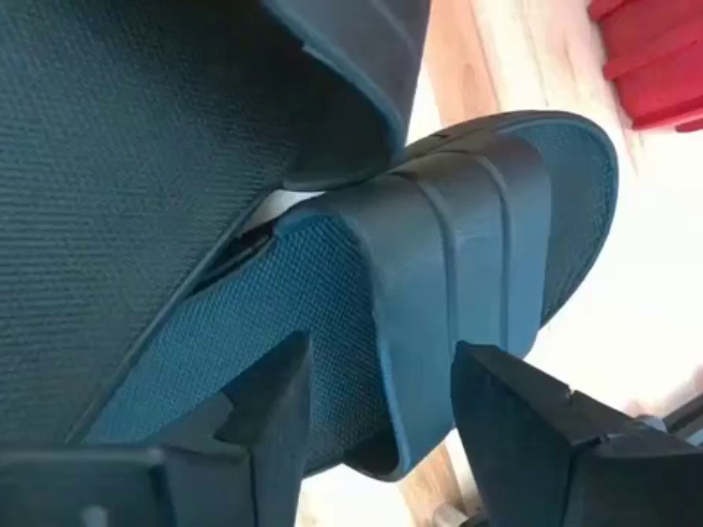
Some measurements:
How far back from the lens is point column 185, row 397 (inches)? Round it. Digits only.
6

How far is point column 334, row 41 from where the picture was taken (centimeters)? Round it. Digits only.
9

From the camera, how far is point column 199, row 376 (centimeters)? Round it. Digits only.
14

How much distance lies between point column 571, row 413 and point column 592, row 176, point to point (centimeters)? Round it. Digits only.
14

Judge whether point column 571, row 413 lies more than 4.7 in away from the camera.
No.

